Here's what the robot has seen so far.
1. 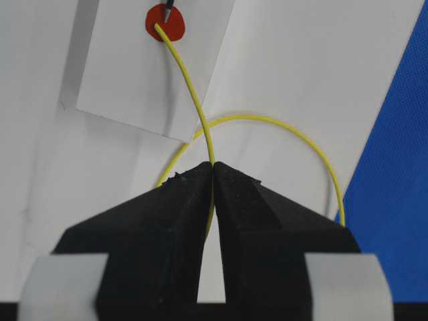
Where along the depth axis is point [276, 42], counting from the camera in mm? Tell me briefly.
Around 202 mm.
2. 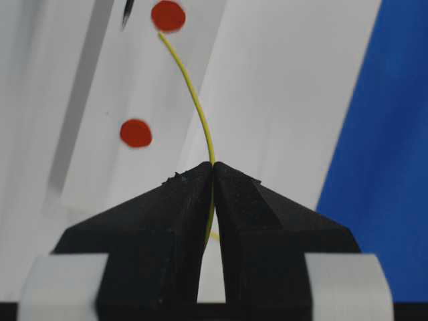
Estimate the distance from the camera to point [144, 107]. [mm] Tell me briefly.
About 219 mm from the camera.
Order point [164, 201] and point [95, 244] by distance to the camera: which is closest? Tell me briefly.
Closer: point [95, 244]
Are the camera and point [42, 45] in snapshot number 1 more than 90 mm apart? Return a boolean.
True
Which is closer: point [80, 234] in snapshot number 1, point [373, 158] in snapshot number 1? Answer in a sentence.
Point [80, 234] in snapshot number 1 is closer to the camera.
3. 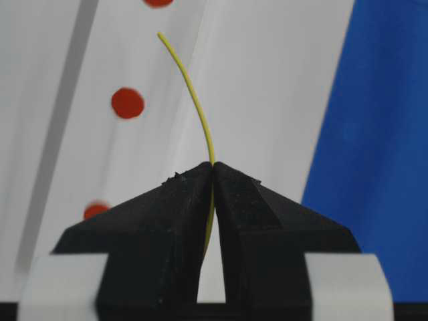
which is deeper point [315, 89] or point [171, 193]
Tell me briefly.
Farther: point [315, 89]
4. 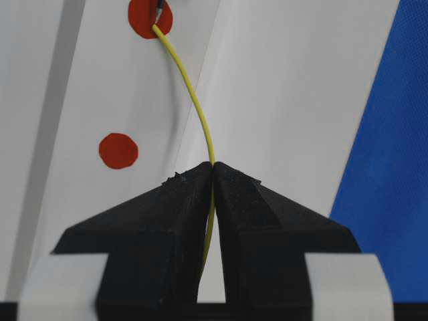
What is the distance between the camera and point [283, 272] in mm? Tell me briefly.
68 mm from the camera.
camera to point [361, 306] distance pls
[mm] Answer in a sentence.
I'd estimate 63 mm.
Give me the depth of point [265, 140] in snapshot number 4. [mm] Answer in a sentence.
It's 210 mm away.
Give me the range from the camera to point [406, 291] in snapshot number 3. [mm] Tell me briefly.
Close to 271 mm.
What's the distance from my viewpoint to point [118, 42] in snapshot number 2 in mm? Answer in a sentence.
Its depth is about 213 mm.
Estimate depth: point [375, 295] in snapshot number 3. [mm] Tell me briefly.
Depth: 63 mm.
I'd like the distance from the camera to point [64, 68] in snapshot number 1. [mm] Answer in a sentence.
It's about 200 mm away.
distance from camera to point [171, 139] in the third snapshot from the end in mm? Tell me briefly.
Somewhere near 222 mm.
